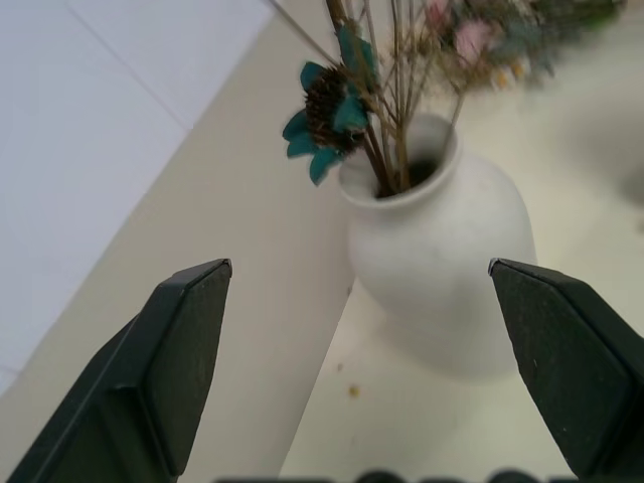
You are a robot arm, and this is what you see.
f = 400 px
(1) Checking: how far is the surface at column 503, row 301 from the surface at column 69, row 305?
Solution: ~21.0 inches
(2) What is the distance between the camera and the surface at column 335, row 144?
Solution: ~5.4 inches
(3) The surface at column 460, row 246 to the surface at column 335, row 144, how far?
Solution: ~2.4 inches
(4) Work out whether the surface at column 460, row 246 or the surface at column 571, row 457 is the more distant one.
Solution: the surface at column 460, row 246
